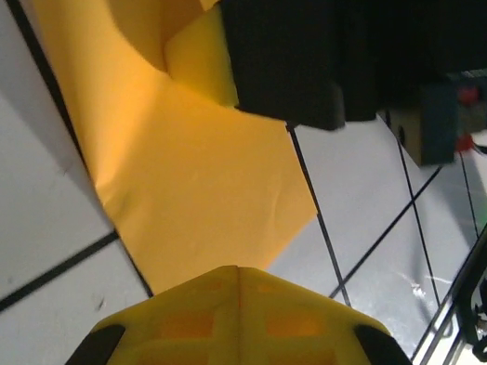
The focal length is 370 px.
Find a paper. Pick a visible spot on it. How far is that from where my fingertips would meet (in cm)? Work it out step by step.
Where the fingertips would meet: pixel (234, 286), depth ~ 9.4 cm
Paper: pixel (194, 179), depth ~ 15.3 cm
Ahead = object depth - fingertip depth = 15.3 - 9.4 = 5.9 cm
Right of the fingertips ~ -1.6 cm
Down from the fingertips ~ -2.3 cm
Straight-line distance = sqrt(ahead**2 + right**2 + down**2) = sqrt(5.9**2 + (-1.6)**2 + (-2.3)**2) = 6.5 cm
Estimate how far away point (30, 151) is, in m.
0.115
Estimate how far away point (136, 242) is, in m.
0.136
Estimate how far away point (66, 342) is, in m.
0.120
